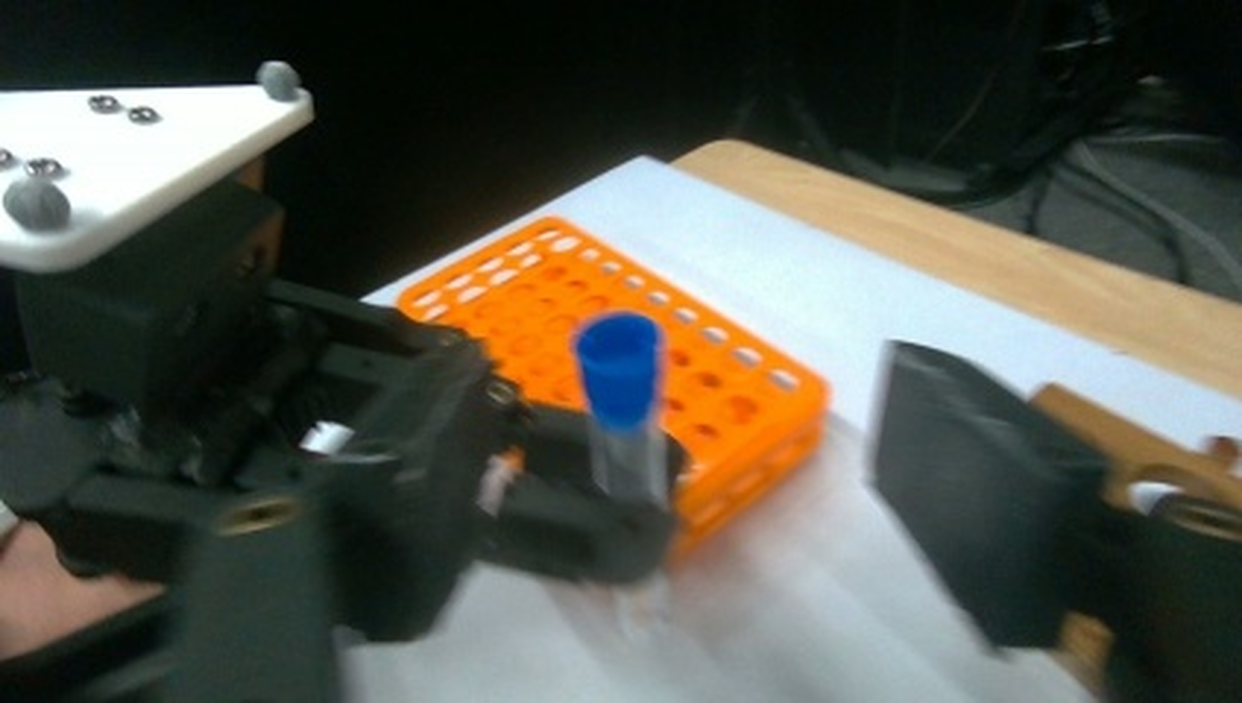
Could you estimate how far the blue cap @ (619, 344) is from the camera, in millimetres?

120 millimetres

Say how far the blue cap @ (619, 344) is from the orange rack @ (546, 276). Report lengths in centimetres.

27 centimetres

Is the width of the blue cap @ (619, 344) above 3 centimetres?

no

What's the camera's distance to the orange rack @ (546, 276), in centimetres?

38 centimetres

